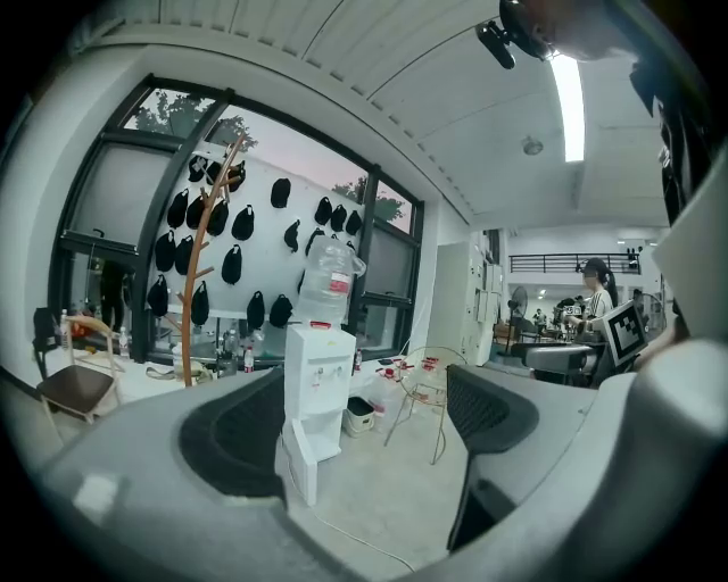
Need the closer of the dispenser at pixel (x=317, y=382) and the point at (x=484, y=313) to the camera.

dispenser at pixel (x=317, y=382)

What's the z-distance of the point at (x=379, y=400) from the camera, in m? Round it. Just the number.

1.18

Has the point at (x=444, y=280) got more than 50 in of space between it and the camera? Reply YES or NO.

YES.

